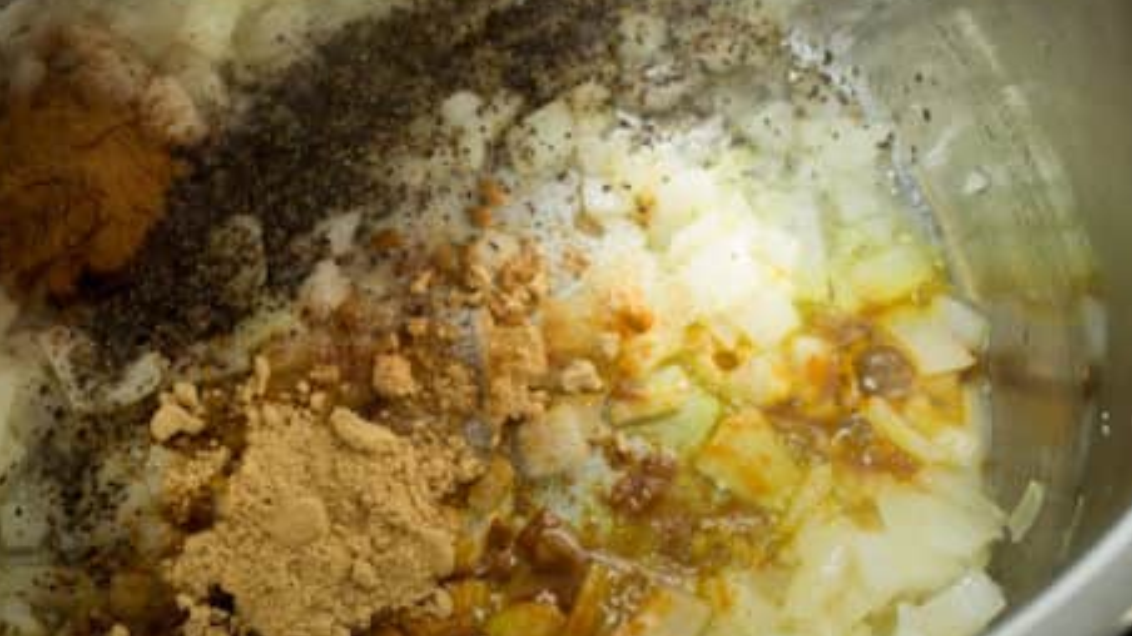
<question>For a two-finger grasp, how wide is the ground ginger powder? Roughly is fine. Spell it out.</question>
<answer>fifty millimetres</answer>
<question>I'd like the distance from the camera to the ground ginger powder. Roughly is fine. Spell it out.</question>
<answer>five hundred eighty-seven millimetres</answer>
